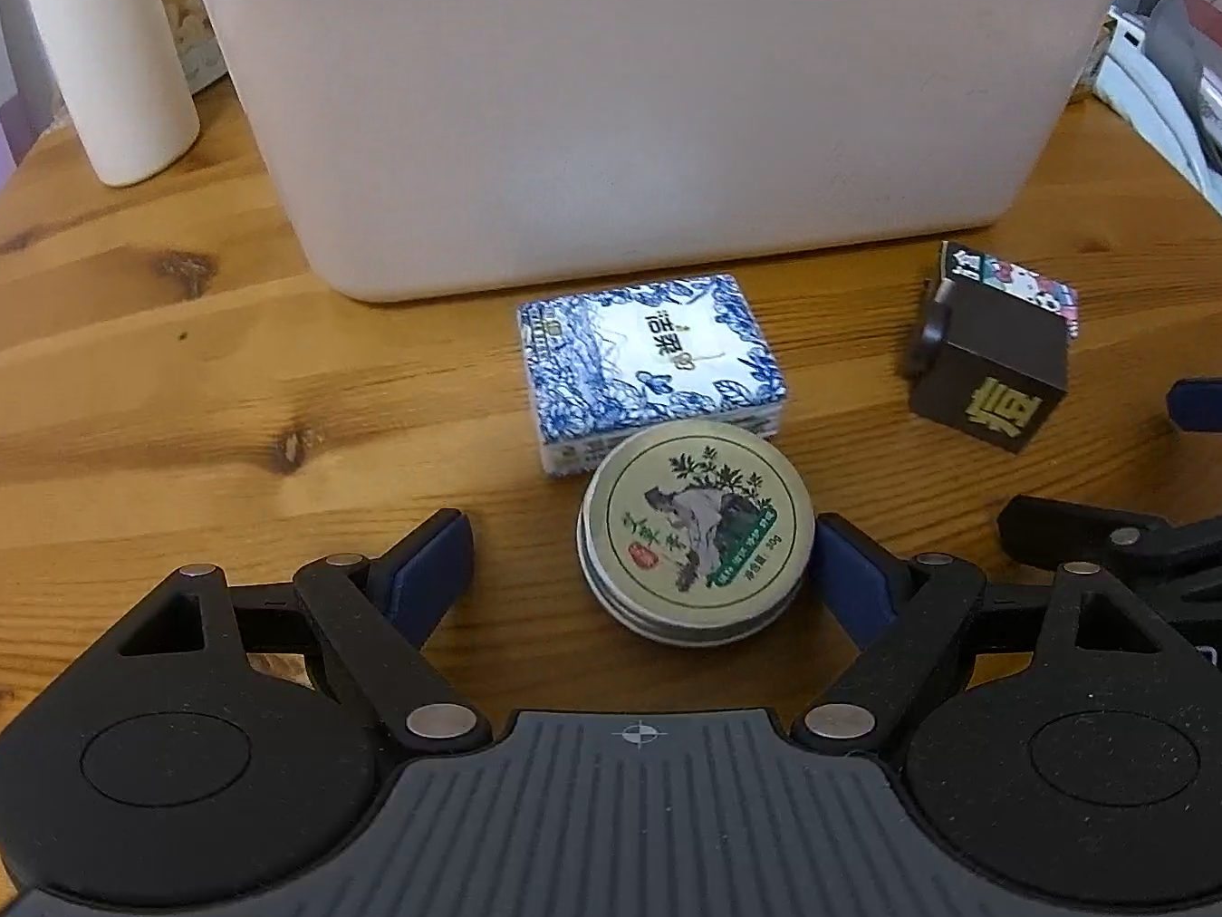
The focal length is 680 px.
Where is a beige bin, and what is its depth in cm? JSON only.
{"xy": [555, 57], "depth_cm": 14.2}
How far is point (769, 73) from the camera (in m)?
0.16
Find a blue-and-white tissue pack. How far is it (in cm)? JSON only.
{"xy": [616, 363], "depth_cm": 17.1}
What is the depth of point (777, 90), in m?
0.16
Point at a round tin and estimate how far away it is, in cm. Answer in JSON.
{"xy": [697, 523], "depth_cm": 13.5}
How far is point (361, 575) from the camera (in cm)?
10.2
